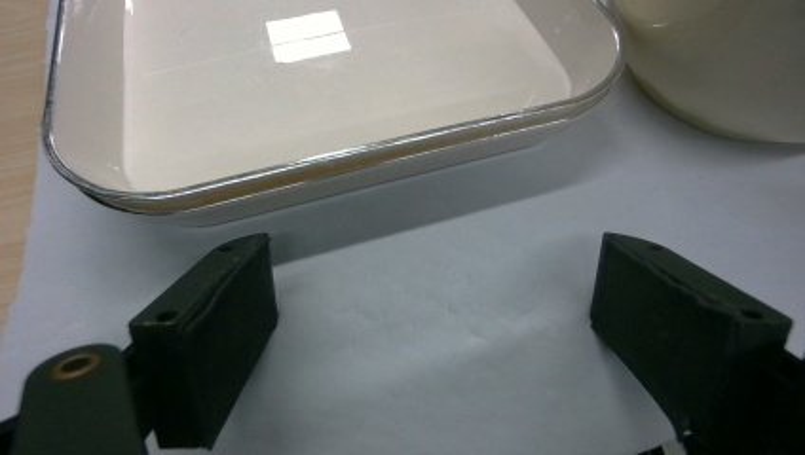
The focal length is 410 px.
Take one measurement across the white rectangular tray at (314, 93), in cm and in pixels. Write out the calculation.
Real size ≈ 13.3 cm
Edges: (48, 111), (585, 111)
Size in pixels = 585 - 48 = 537 px
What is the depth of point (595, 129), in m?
0.13
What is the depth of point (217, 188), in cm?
8.9
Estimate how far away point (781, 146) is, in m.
0.13
